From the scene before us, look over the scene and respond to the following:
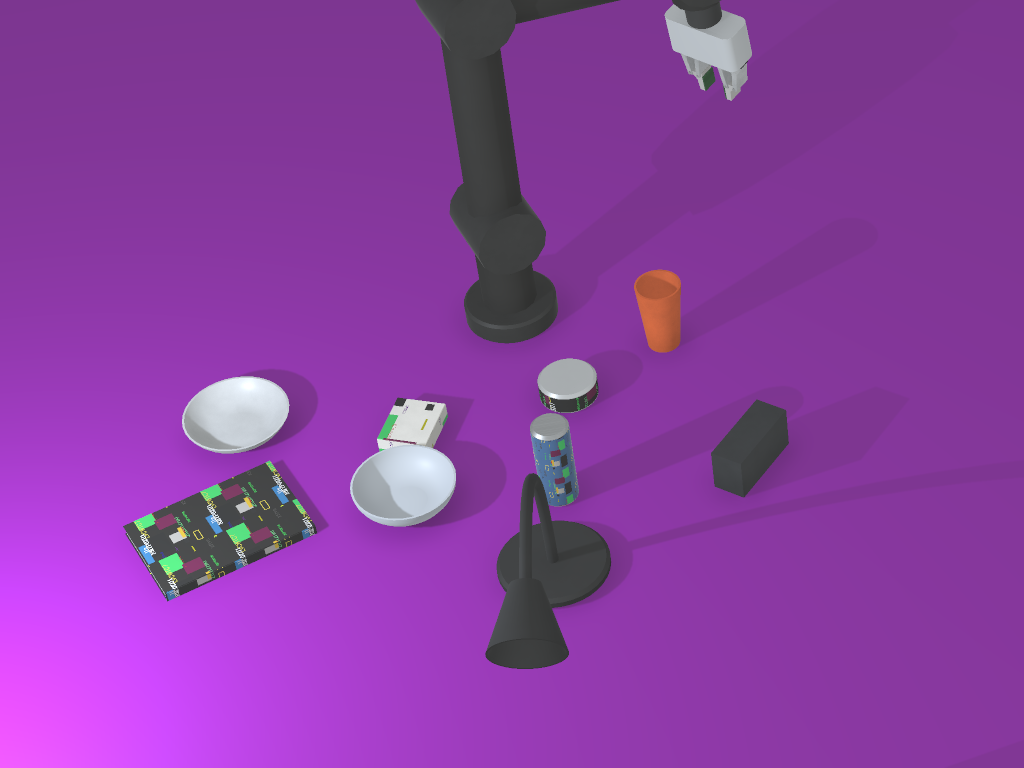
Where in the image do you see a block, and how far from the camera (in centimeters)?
(750, 448), 386.3 centimeters

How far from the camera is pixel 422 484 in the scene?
156.58 inches

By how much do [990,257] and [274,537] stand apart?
1.14 meters

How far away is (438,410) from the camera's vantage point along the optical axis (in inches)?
159.55

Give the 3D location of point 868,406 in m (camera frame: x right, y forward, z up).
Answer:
(0.499, 3.987, -0.031)

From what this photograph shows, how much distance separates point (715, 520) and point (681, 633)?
20.8 centimetres

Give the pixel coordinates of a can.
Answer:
[568,385]

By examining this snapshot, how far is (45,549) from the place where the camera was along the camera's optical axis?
3982 mm

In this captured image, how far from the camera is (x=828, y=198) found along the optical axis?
14.221ft

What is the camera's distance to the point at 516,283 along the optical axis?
4.14 metres

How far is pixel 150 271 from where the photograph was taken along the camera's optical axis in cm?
440.9

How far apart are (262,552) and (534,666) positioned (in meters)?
0.60

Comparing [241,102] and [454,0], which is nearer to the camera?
[454,0]

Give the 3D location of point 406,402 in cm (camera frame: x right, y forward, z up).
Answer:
(-15.1, 407.3, -2.6)

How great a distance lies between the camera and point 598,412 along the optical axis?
4.05m

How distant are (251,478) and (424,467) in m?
0.25

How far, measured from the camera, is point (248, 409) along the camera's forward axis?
162.94 inches

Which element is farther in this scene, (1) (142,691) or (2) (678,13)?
(2) (678,13)

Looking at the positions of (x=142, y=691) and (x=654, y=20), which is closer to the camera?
(x=142, y=691)
